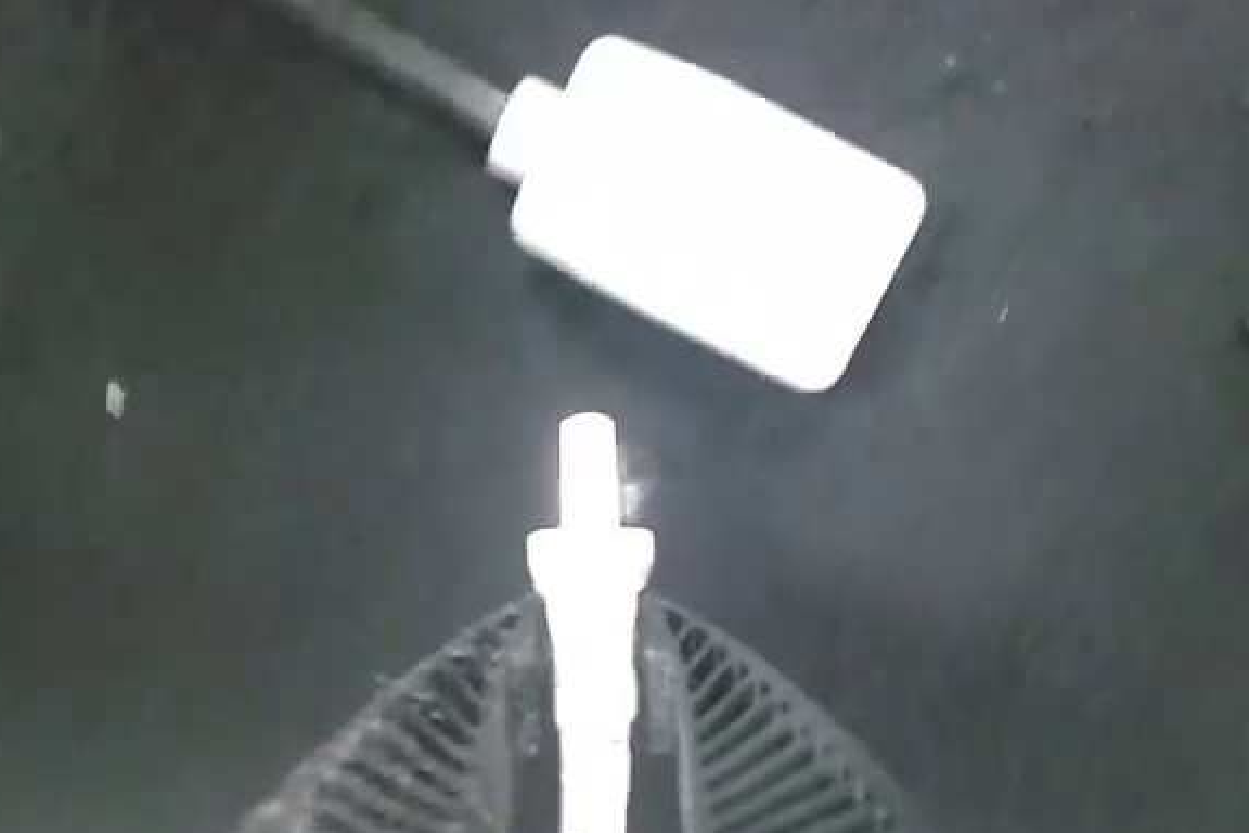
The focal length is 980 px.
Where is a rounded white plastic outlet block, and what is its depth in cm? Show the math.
Pixel: (688, 198)
Edges: (509, 106), (879, 297)
Span in pixels = √((879 - 509)² + (297 - 106)²) = 416 px
Actual span ≈ 5.7 cm
Depth = focal length × actual span / span in pixels = 980 × 5.7 / 416 = 13.4 cm
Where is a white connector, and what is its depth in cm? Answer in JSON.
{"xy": [590, 562], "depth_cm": 12.3}
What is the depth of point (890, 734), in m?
0.161
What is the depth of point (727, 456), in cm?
15.3
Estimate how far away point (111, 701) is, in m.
0.154
